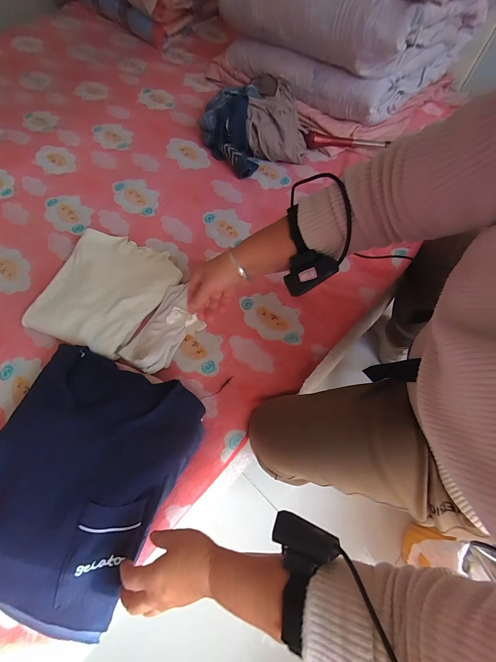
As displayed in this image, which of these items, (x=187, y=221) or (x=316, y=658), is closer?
(x=316, y=658)

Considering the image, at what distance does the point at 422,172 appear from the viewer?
0.272 metres

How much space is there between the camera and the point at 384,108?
0.813 meters

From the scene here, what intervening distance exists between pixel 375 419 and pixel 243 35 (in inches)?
48.62

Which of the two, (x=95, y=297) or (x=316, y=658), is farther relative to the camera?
(x=95, y=297)

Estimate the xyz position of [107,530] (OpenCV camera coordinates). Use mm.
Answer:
(-198, 280, 389)

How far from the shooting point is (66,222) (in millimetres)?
727

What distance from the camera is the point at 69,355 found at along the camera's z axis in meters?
0.513

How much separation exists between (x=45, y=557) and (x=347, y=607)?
0.387m

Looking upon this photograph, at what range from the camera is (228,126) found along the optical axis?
2.570ft

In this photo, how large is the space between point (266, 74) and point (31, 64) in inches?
36.50

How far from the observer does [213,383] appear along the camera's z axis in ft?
1.791

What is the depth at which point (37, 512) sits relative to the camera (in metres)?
0.388

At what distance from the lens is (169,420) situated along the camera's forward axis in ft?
1.488

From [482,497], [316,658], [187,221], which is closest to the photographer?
[482,497]

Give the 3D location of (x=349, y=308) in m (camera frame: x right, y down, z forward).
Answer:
(0.226, -0.049, 0.614)

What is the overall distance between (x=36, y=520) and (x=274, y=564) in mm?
333

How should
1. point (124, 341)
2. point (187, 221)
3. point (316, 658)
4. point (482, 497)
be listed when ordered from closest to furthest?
1. point (482, 497)
2. point (316, 658)
3. point (124, 341)
4. point (187, 221)

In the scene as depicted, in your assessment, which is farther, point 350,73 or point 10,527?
point 350,73

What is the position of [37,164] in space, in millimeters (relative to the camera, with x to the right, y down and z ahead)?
(-627, -496, 822)

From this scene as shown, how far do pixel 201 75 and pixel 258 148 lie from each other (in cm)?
49.3

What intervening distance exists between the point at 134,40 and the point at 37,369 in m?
1.404

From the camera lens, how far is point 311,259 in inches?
14.34
